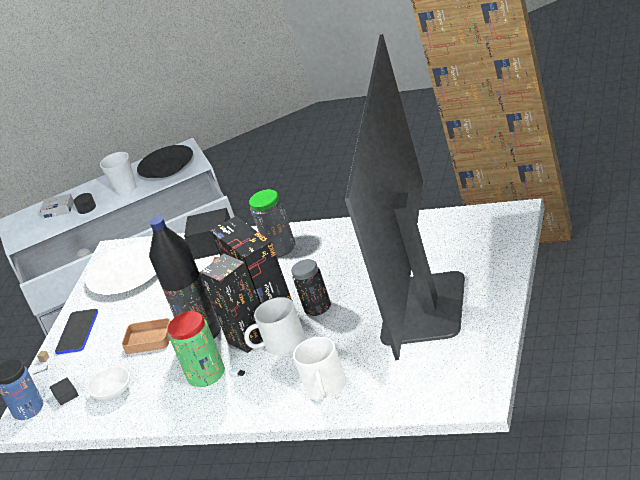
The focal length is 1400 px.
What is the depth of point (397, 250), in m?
2.772
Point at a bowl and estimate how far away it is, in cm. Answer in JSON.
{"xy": [109, 383], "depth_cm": 303.9}
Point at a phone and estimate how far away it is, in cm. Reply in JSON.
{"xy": [76, 331], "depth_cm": 323.1}
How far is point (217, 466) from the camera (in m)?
3.966
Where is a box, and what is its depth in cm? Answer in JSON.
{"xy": [232, 299], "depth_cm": 293.0}
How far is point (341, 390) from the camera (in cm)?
281.8
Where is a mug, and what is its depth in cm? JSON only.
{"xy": [277, 327], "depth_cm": 292.1}
